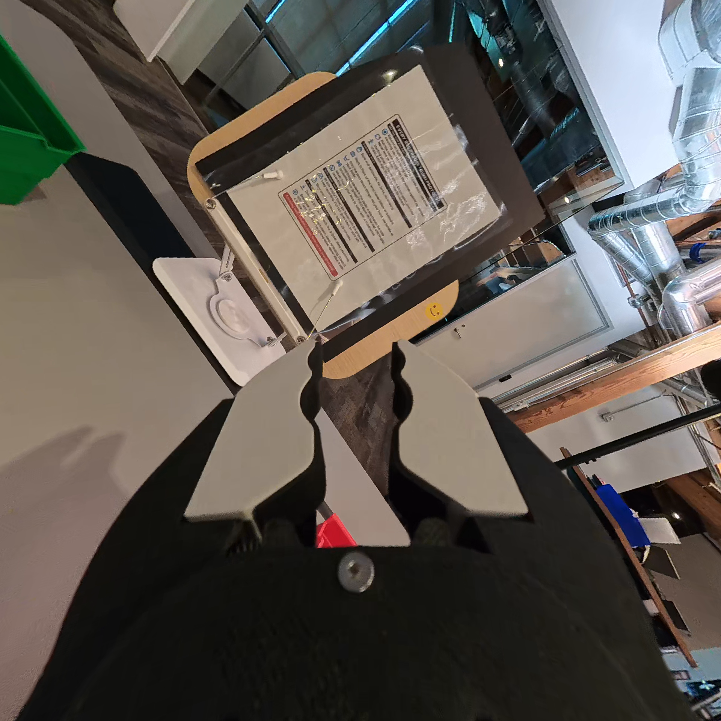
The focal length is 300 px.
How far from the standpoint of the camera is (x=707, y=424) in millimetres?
3668

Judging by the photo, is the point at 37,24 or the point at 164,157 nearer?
the point at 37,24

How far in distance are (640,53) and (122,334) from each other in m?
3.13

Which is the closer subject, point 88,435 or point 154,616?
point 154,616

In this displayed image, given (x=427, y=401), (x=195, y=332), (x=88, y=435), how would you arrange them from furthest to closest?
(x=195, y=332)
(x=88, y=435)
(x=427, y=401)

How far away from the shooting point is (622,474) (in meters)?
4.58

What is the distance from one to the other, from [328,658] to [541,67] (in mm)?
4219

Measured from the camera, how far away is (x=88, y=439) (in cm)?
26.7

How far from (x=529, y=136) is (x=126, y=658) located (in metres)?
5.47

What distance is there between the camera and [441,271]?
1.314 feet

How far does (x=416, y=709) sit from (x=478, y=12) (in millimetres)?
4951

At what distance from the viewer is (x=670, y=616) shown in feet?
6.07

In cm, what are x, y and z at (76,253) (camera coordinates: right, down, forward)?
(-31.9, -12.0, 34.0)

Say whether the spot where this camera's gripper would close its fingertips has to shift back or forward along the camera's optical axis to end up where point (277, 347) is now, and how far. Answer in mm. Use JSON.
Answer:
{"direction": "forward", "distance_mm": 433}

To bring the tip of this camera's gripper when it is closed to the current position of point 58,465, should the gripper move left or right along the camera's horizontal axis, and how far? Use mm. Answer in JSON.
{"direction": "left", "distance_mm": 242}

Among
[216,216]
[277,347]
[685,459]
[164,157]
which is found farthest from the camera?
[685,459]

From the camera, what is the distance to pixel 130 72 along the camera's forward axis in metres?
2.06

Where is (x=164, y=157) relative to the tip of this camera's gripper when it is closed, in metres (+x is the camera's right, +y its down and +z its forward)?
(-1.227, -1.264, 1.749)

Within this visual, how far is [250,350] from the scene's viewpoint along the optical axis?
0.51 m

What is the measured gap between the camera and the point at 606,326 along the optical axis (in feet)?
11.68

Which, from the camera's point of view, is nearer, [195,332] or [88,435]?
[88,435]

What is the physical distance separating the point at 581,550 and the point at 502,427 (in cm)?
3.2

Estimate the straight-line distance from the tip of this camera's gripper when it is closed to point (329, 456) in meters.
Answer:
0.46

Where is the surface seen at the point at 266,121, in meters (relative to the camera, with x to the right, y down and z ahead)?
(-0.114, -0.291, 0.368)

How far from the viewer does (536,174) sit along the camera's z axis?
13.709 feet

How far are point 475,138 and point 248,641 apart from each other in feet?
1.77

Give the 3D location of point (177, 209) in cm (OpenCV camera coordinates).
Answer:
(-32.1, -26.4, 52.9)
